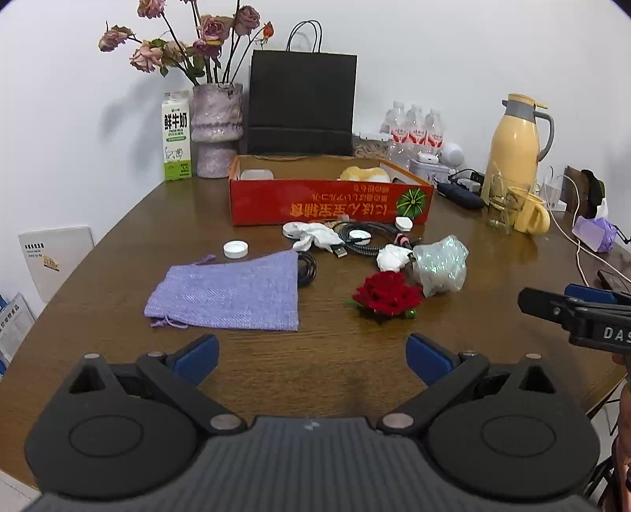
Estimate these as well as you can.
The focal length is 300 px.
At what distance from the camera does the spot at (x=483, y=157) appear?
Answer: 852 mm.
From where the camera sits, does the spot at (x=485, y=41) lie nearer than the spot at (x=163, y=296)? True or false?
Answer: False.
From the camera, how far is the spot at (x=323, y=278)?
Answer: 320 mm.
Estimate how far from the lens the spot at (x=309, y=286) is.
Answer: 307 mm.
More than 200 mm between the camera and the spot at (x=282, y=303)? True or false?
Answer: True.
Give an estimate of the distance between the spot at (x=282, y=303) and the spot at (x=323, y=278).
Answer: 72 mm.
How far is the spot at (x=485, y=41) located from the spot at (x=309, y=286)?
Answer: 1007 mm.
